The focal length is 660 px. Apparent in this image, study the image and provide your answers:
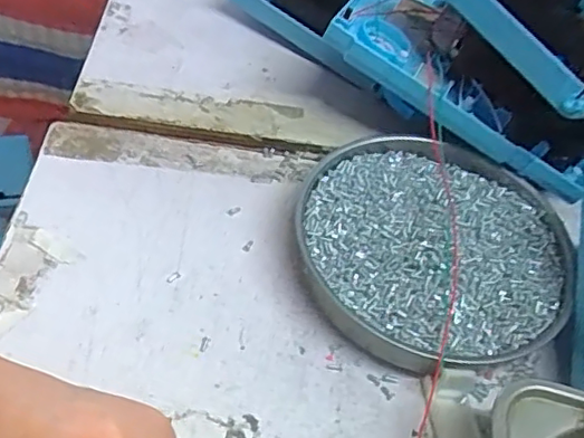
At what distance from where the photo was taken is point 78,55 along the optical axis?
115.1 centimetres

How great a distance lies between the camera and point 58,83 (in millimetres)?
1218

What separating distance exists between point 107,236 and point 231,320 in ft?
0.251

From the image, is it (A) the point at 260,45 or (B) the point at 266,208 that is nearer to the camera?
(B) the point at 266,208

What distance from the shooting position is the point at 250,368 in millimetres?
292

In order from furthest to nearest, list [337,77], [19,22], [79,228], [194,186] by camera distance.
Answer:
1. [19,22]
2. [337,77]
3. [194,186]
4. [79,228]

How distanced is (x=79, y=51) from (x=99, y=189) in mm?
892

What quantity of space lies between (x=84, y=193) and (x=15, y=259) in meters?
0.053

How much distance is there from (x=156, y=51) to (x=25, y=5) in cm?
83.7

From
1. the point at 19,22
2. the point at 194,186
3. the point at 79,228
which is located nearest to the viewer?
the point at 79,228

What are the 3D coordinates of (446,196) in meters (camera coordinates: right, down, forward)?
(0.084, -0.012, 0.363)

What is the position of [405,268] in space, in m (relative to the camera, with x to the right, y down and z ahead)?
(0.057, 0.025, 0.333)

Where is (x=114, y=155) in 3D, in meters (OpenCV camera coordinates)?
(-0.098, -0.035, 0.359)

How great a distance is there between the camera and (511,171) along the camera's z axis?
362mm

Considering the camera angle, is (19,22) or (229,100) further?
(19,22)

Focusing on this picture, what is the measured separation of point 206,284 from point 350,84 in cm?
17.6

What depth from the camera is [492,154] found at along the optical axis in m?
0.363

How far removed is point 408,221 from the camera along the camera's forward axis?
350 millimetres

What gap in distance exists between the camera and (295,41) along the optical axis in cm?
42.9

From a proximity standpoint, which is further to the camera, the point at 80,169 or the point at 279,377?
the point at 80,169

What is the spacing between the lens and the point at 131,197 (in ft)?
1.126

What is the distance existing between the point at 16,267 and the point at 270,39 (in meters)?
0.228

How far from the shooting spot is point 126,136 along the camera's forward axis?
1.209 feet
